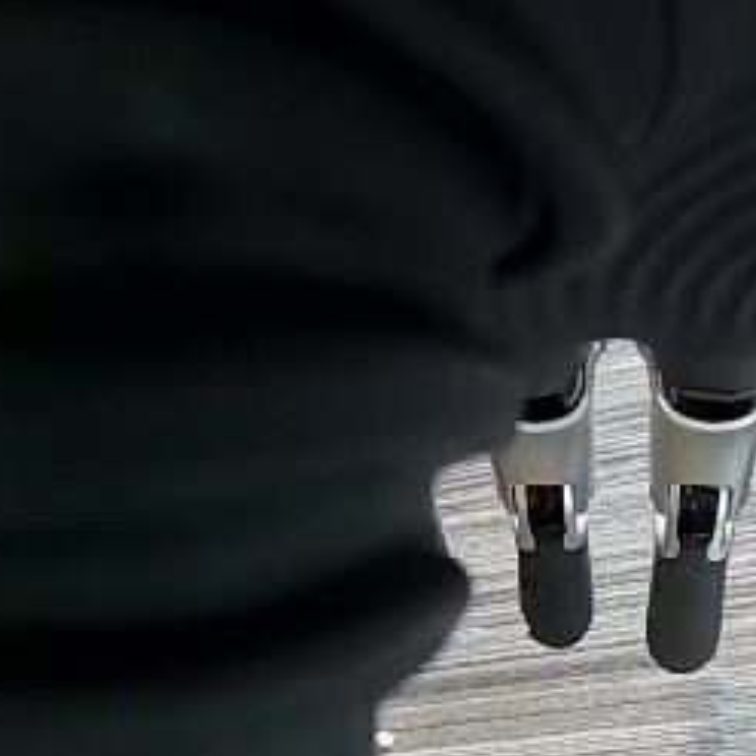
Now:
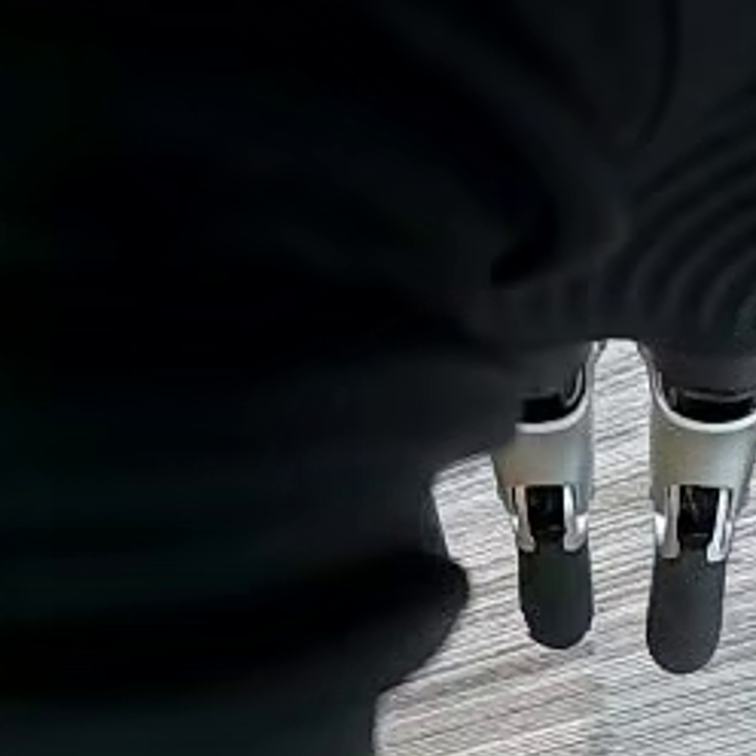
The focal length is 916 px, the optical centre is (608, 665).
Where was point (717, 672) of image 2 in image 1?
out of view
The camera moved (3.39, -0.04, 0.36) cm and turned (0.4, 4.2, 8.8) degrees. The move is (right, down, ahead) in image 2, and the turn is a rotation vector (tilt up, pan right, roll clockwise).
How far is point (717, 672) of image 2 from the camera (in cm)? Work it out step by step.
Match in image 1: out of view, so can't triangulate
Estimated depth ≈ 57.7 cm
